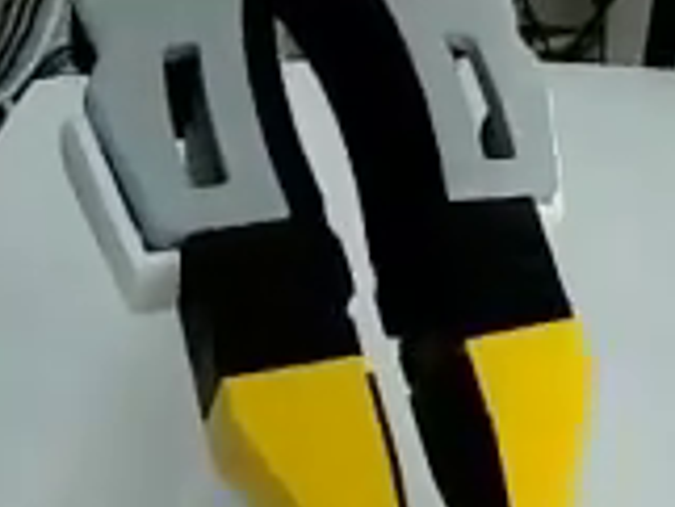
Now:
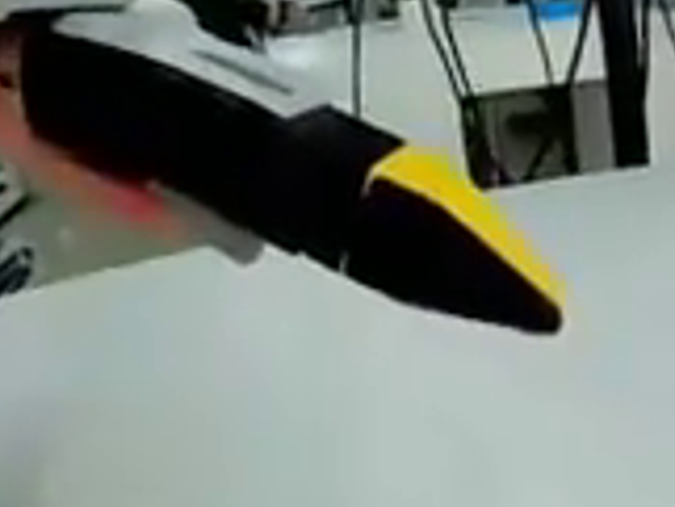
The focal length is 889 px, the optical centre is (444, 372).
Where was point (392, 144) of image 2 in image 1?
moved
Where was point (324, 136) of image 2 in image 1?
moved
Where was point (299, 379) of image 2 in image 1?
hidden
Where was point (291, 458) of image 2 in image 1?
hidden
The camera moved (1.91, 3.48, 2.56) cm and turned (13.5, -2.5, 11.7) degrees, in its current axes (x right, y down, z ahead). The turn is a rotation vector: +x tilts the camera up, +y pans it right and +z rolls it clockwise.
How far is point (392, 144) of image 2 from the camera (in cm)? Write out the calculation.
Match in image 1: it moved, so can't triangulate
Depth: about 18.2 cm
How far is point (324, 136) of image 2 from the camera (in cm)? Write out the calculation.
Match in image 1: it moved, so can't triangulate
Depth: about 17.7 cm
